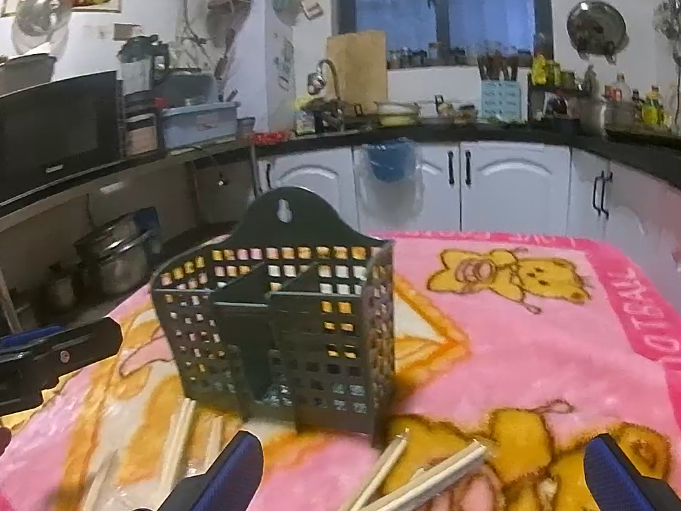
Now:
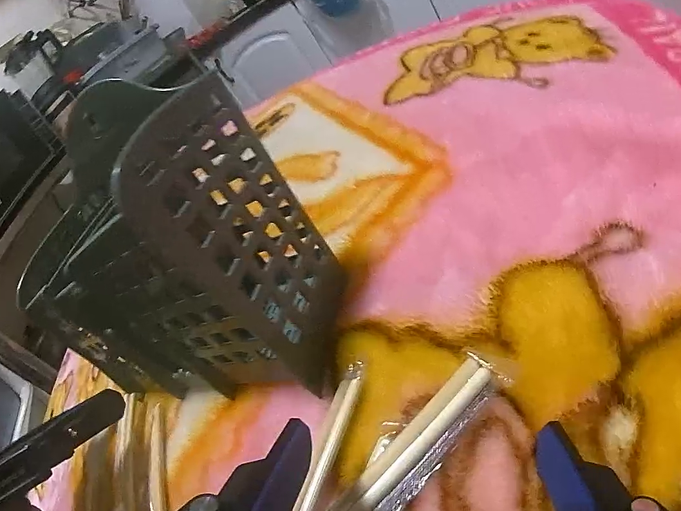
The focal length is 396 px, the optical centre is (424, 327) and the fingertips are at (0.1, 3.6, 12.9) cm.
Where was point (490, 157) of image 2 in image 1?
[496, 349]
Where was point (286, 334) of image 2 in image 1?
[374, 403]
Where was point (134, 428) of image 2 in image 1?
[189, 426]
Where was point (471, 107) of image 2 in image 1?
[488, 313]
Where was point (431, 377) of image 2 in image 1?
[449, 449]
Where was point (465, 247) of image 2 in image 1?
[475, 392]
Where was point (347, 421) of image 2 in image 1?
[395, 460]
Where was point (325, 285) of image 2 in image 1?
[389, 388]
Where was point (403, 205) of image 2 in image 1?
[438, 360]
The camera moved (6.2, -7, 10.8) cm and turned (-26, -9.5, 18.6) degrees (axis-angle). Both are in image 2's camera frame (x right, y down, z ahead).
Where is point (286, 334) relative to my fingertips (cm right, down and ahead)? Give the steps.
In image 1: (374, 403)
Lens distortion: small
With the camera's turn undone = (374, 403) rotated by (26, 9.5, -18.6) degrees = (437, 224)
Disparity in x = 437 − 286 = 151 px
Pixels from centre = 437 − 424 = 13 px
Depth = (focal length × move right − pixels from centre × move ahead) ÷ disparity = (396 × 6.2 − 13 × 10.8) ÷ 151 = (2455.2 − 140.4) ÷ 151 = 2314.8 ÷ 151 = 15.3 cm
Right of the camera ≈ -5.6 cm
Down from the camera ≈ 0.3 cm
Offset = (right, down, depth) − fingertips = (-5.6, 0.3, 15.3) − (0.1, 3.6, 12.9) = (-5.7, -3.3, 2.4) cm
Between the fingers? no
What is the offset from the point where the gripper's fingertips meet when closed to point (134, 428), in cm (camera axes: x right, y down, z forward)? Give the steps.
In image 1: (189, 426)
Lens distortion: too large to triangulate
Depth ≈ 20.1 cm
Right of the camera ≈ -18.9 cm
Down from the camera ≈ 6.6 cm
Offset = (right, down, depth) − fingertips = (-18.9, 6.6, 20.1) − (0.1, 3.6, 12.9) = (-19.0, 3.0, 7.2) cm
Between the fingers? no
